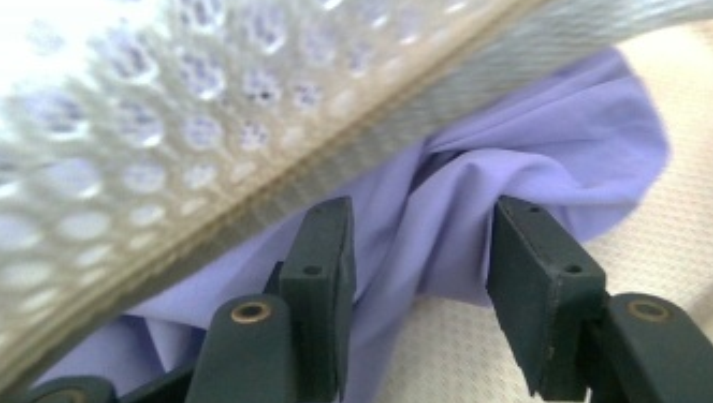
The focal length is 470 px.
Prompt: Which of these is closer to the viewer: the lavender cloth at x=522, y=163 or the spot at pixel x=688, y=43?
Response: lavender cloth at x=522, y=163

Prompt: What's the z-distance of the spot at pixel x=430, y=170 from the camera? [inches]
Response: 4.1

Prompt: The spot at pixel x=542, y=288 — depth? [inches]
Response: 2.9

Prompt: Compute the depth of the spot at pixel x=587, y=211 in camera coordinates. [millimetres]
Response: 103

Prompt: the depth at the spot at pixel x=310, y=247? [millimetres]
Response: 81

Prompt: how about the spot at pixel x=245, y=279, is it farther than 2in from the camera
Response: Yes

